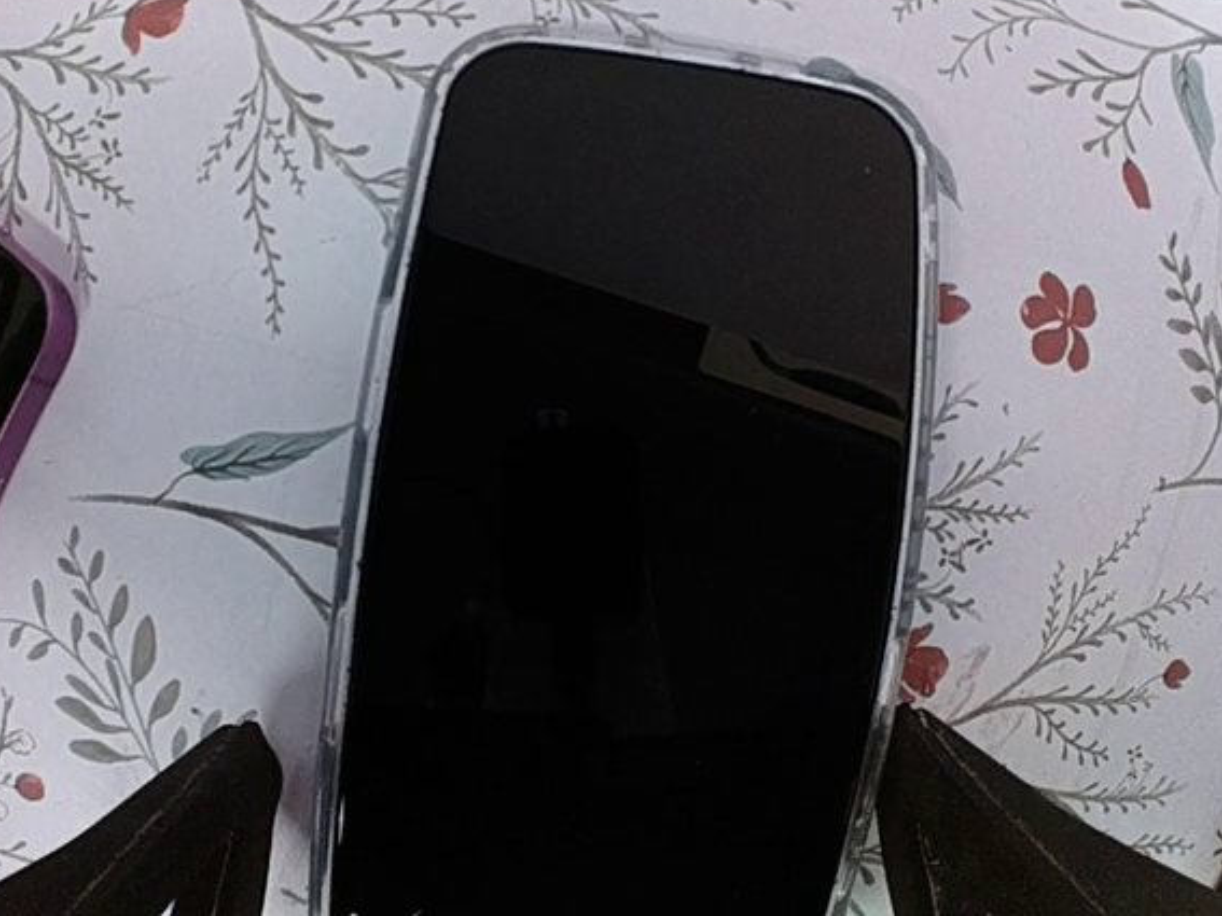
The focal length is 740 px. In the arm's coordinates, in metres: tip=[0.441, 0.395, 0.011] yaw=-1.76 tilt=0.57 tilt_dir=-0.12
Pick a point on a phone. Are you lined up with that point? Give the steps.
Phone: at (632, 548)
Going straight down, the gripper lands at: (571, 771)
Gap right in the image ≈ 0.008 m
Gap up in the image ≈ 0.032 m
Image right, in the arm's axes = (cos(yaw), sin(yaw)) = (cos(-1.76), sin(-1.76)) = (-0.188, -0.982)
Image up, in the arm's axes = (-sin(yaw), cos(yaw)) = (0.982, -0.188)
Move = gap right * image right + gap up * image up = 0.008 * (-0.188, -0.982) + 0.032 * (0.982, -0.188) = (0.030, -0.014) m
New position = tip + move = (0.441, 0.395) + (0.030, -0.014) = (0.471, 0.381) m
Distance to move = sqrt(0.030^2 + (-0.014)^2) = 0.033 m
Lined up (within 0.02 m)? 0.033 >= 0.02, so no
